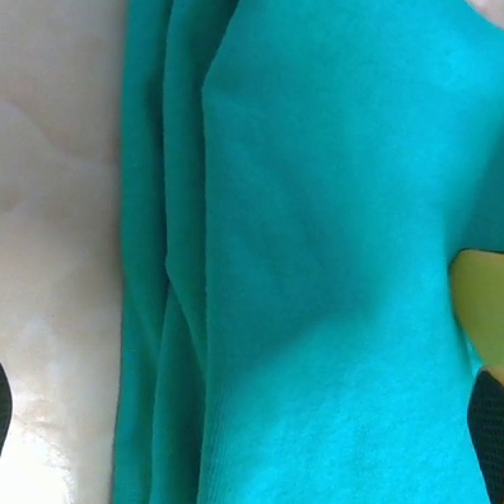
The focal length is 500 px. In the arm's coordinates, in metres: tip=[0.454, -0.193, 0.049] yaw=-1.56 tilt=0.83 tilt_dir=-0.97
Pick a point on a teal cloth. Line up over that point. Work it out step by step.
Teal cloth: at (284, 247)
Going straight down, the gripper lands at: (214, 375)
Offset right in the image ≈ 0.017 m
Offset up in the image ≈ 0.024 m
Image right, in the arm's axes = (cos(yaw), sin(yaw)) = (cos(-1.56), sin(-1.56)) = (0.011, -1.000)
Image up, in the arm's axes = (-sin(yaw), cos(yaw)) = (1.000, 0.011)
Move = offset right × image right + offset up × image up = 0.017 × (0.011, -1.000) + 0.024 × (1.000, 0.011) = (0.024, -0.017) m
New position = tip + move = (0.454, -0.193) + (0.024, -0.017) = (0.478, -0.210) m
Distance to move = √(0.024² + (-0.017)²) = 0.029 m
Lined up already (within 0.02 m)? 0.029 ≥ 0.02, so no
